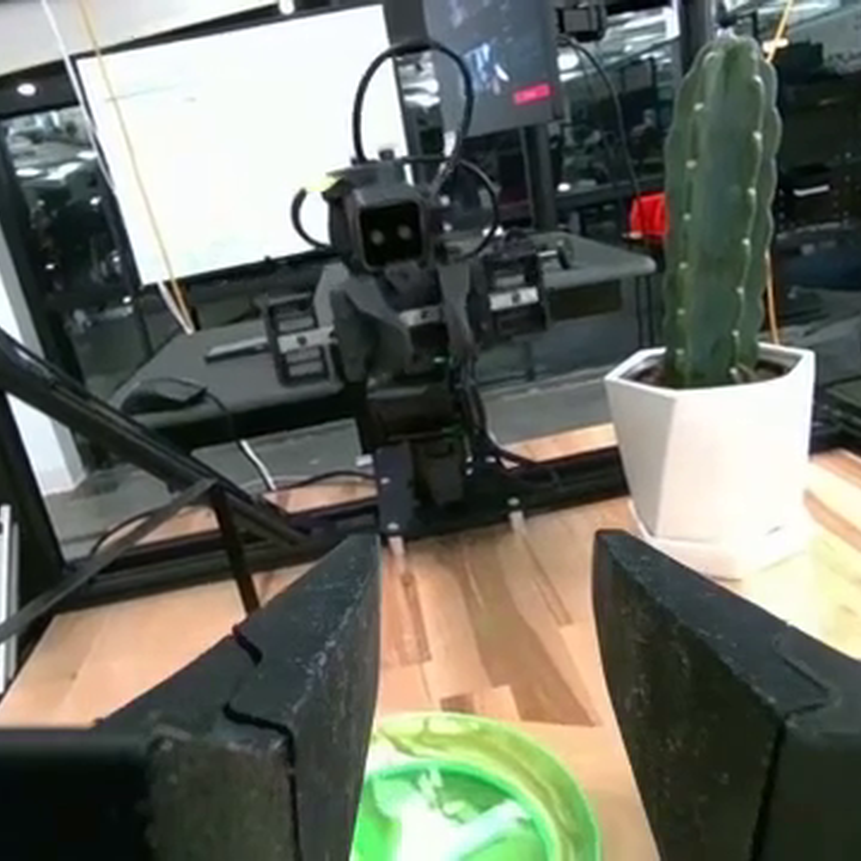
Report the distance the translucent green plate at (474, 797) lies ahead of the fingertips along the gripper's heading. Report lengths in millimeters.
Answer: 165 millimeters.
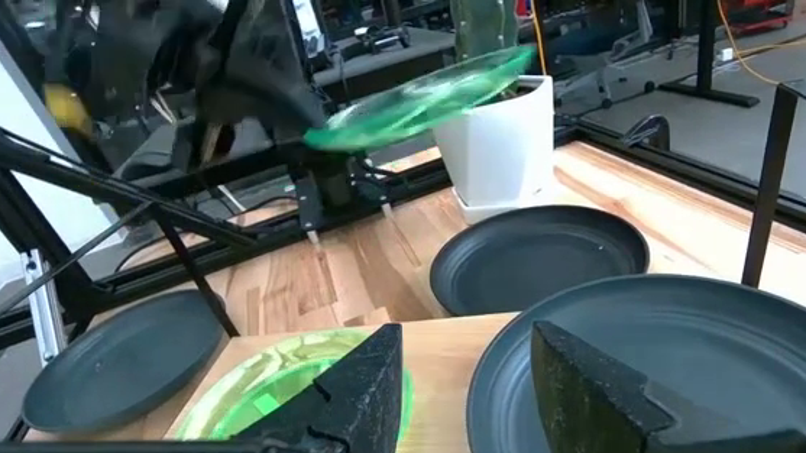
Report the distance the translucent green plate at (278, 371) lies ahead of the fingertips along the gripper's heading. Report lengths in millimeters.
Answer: 200 millimeters.
